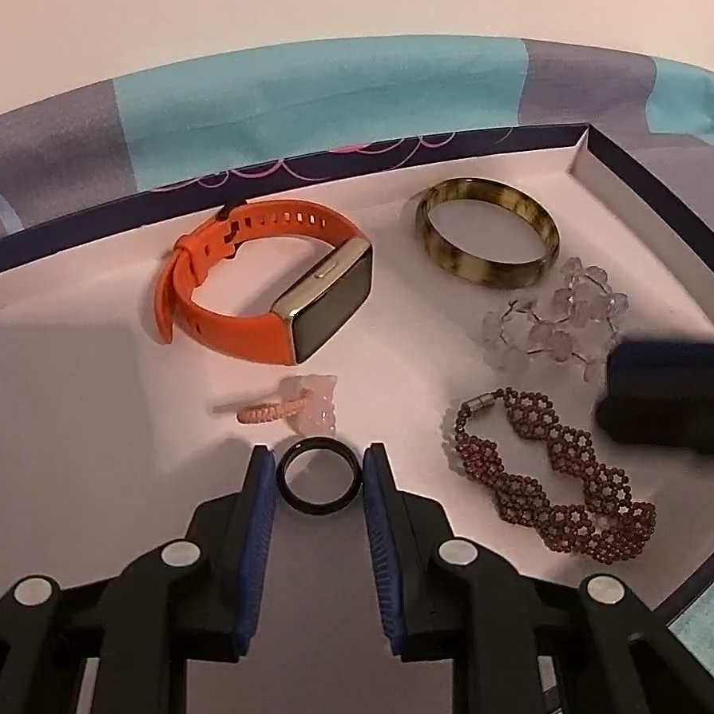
For a 5 cm opening, is the orange watch located at <314, 308> narrow enough? (Y/N)
N

